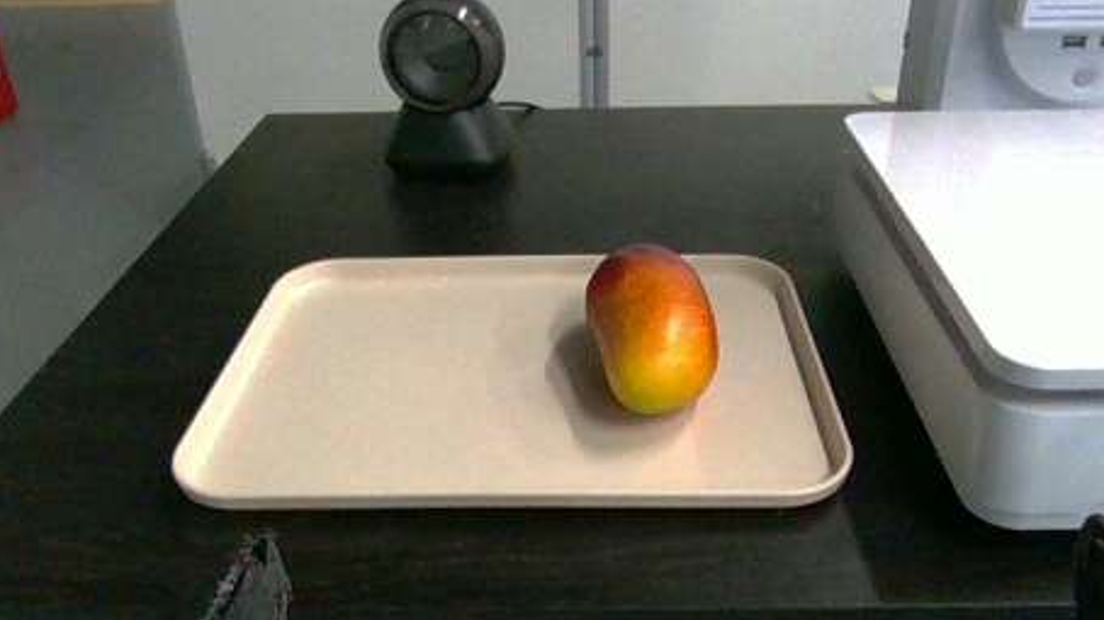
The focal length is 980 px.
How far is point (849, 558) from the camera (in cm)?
39.2
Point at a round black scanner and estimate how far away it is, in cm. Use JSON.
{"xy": [443, 81], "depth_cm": 72.3}
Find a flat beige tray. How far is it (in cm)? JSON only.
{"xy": [419, 419], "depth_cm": 47.6}
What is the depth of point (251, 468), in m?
0.45
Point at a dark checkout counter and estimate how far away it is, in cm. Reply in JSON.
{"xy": [100, 480], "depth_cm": 44.5}
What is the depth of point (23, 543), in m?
0.41
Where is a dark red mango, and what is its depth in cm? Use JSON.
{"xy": [652, 331], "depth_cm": 45.0}
